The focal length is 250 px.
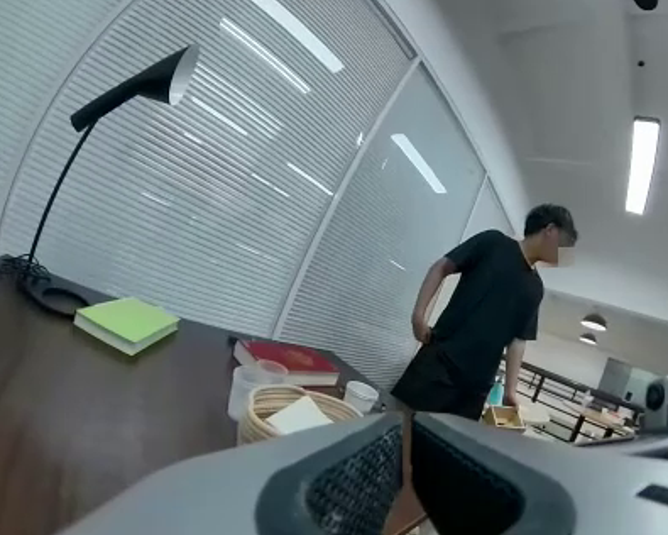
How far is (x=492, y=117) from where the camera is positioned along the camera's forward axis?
5.878 feet

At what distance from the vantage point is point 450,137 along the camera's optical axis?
4.908ft

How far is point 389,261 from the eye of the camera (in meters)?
1.403

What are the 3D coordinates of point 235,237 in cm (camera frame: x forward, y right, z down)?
(94.9, -35.6, -10.8)

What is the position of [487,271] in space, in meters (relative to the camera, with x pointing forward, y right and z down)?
(0.947, 0.643, 0.008)

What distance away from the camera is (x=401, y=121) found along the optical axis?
125.9cm

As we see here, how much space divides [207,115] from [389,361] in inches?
61.58

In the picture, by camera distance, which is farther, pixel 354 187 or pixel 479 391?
pixel 354 187

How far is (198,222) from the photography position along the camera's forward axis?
2.857ft

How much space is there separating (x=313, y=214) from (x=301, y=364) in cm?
64.2

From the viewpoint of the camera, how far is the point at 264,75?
86.7 centimetres

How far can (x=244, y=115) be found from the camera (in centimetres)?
87.2

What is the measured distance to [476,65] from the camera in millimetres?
1541

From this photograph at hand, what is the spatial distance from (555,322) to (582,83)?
12.951 feet

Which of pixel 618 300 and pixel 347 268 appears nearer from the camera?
pixel 347 268

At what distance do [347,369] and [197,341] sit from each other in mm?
531

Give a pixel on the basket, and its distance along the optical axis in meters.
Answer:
[273, 405], 0.402 meters
